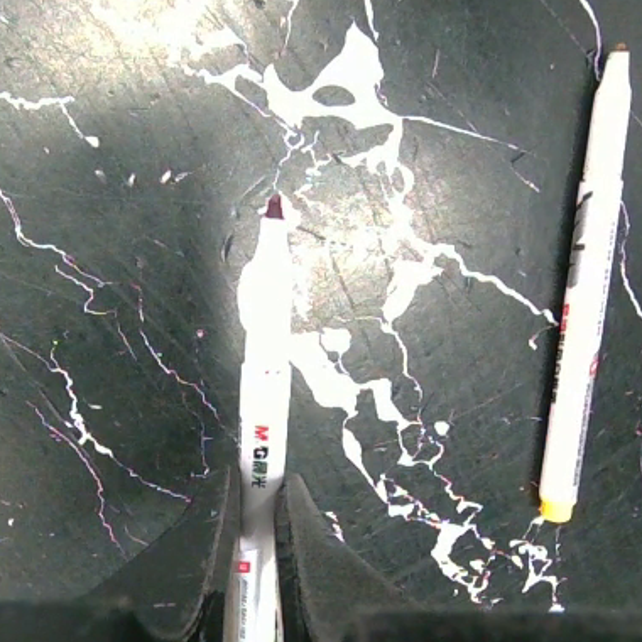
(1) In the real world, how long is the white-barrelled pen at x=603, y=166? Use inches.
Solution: 5.1 inches
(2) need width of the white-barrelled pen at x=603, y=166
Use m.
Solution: 0.010 metres
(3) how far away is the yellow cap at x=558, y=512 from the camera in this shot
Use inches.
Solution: 7.9 inches
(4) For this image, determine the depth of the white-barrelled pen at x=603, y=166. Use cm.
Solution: 16.3 centimetres
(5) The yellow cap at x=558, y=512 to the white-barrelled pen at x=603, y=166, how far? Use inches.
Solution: 3.9 inches
